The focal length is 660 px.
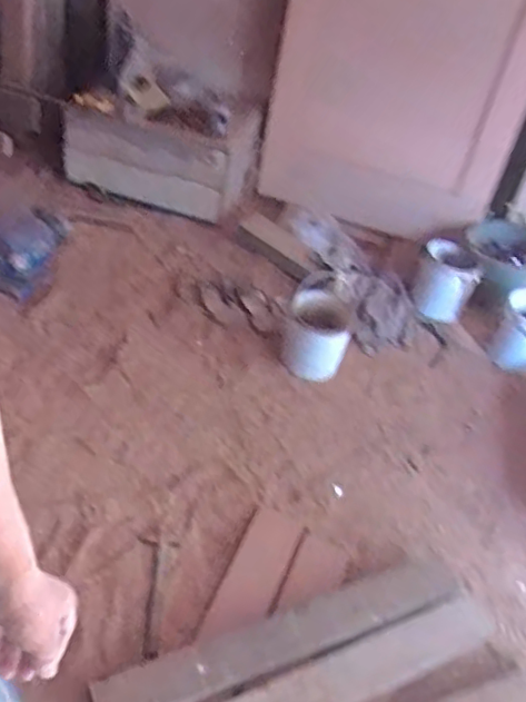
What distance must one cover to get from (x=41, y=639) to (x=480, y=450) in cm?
132.9

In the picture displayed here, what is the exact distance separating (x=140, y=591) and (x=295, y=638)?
0.322 m

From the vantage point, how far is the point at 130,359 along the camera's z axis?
1740mm

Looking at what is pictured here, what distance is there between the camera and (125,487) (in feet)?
4.925

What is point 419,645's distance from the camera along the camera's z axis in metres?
1.253

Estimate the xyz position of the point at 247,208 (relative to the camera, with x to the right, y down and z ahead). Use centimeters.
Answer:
(-5.6, -49.5, 231.2)

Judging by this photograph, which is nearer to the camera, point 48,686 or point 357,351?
point 48,686

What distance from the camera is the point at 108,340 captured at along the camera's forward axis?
1.771 m

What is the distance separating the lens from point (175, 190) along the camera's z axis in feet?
7.067

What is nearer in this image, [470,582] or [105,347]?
[470,582]

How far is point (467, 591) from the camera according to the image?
54.34 inches

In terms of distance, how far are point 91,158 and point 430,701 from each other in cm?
182.6

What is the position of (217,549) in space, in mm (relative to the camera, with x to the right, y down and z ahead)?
(-99, 424, 1420)

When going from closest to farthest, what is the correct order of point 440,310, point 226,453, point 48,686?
point 48,686 < point 226,453 < point 440,310

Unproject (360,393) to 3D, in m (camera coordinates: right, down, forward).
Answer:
(0.263, 0.114, 1.804)

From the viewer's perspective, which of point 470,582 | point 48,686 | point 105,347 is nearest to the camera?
point 48,686

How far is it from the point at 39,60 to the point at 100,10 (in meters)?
0.263

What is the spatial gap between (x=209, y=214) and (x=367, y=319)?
0.637 m

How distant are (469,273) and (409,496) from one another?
67.5 centimetres

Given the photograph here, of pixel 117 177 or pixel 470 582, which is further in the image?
pixel 117 177

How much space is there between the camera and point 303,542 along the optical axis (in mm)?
1451

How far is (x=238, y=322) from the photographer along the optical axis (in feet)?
6.297

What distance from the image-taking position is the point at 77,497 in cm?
146.7
